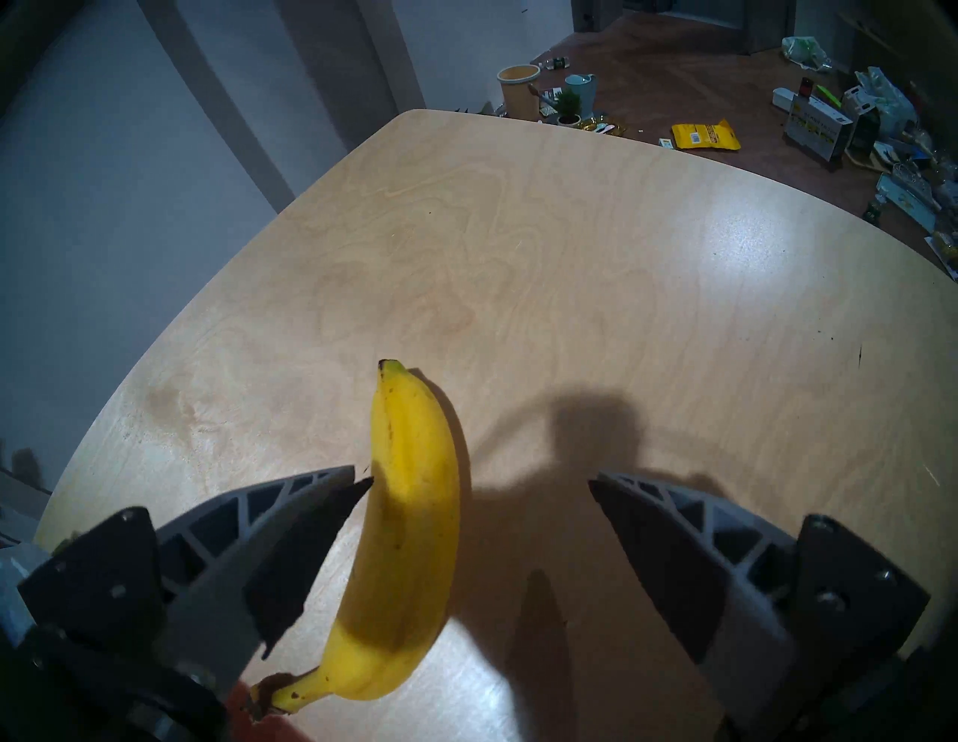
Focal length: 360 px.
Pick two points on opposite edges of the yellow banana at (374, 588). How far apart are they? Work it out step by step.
Real span ≈ 11.0 cm
Edges: (334, 695), (443, 410)
Span in the image = √((443 − 334)² + (695 − 410)²) = 305 px
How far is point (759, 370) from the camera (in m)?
0.150
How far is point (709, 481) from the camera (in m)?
0.134
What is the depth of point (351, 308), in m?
0.219
